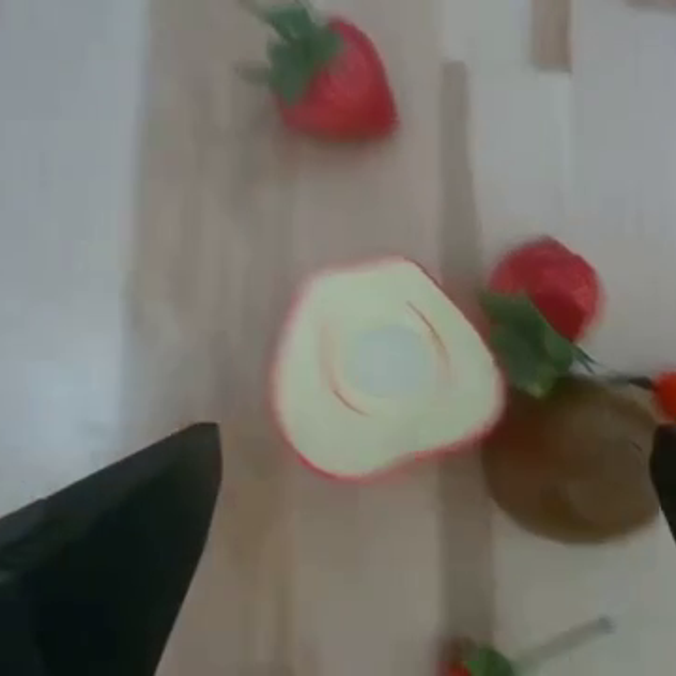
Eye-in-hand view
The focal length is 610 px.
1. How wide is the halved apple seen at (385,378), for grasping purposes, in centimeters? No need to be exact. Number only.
5
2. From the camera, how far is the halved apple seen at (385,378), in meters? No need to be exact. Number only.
0.15
